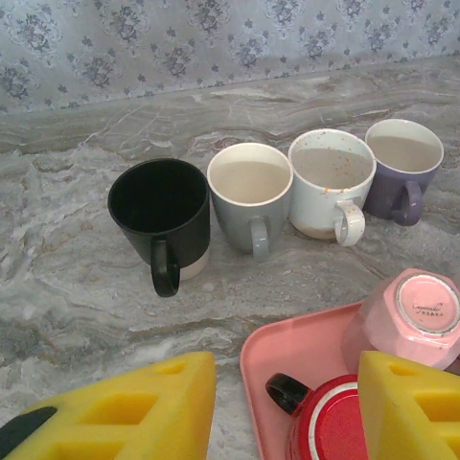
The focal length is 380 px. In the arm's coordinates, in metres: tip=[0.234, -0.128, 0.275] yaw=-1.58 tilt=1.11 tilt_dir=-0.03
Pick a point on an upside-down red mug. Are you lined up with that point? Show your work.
Upside-down red mug: at (340, 431)
Spot straight below the gripper: below the picture
Gap right in the picture ≈ 0.044 m
Gap up in the picture ≈ 0.017 m
Picture right, in the arm's axes = (cos(yaw), sin(yaw)) = (cos(-1.58), sin(-1.58)) = (-0.009, -1.000)
Picture up, in the arm's axes = (-sin(yaw), cos(yaw)) = (1.000, -0.009)
Move = gap right × picture right + gap up × picture up = 0.044 × (-0.009, -1.000) + 0.017 × (1.000, -0.009) = (0.017, -0.044) m
Target = tip + move = (0.234, -0.128) + (0.017, -0.044) = (0.251, -0.172) m
Length of the move = √(0.017² + (-0.044)²) = 0.047 m
Lined up (within 0.02 m)? 0.047 ≥ 0.02, so no
